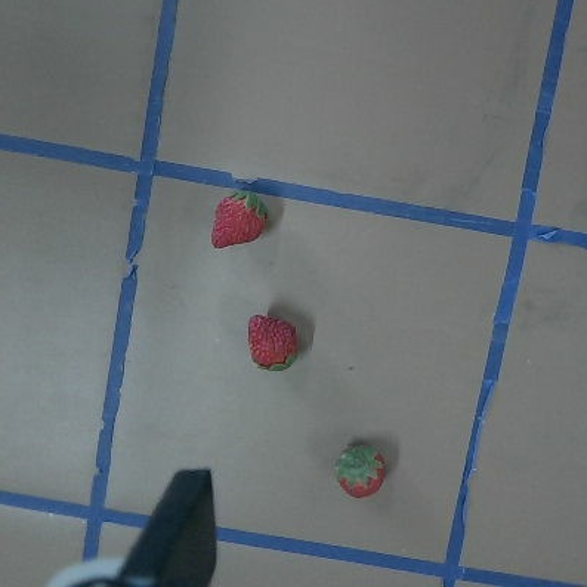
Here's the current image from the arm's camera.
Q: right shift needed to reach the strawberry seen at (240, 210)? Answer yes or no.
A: no
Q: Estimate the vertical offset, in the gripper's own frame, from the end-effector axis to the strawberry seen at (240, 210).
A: up by 4.5 centimeters
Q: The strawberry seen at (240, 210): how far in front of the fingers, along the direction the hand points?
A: 25.6 centimeters
